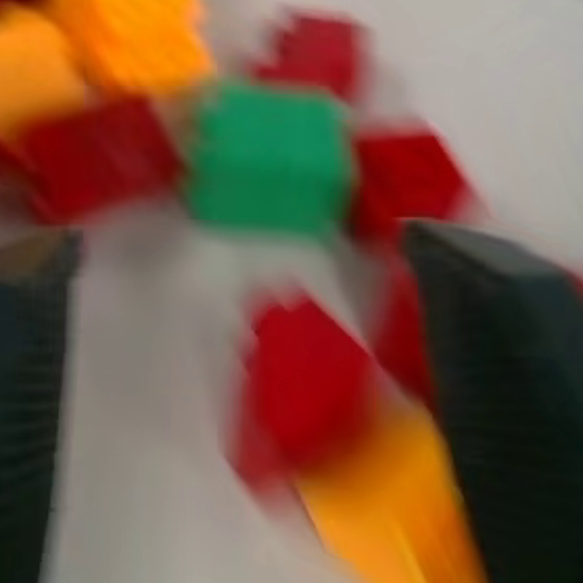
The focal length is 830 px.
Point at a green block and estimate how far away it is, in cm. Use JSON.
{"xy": [270, 164], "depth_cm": 22.4}
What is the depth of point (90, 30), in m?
0.26
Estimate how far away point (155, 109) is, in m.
0.25
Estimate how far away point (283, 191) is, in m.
0.23
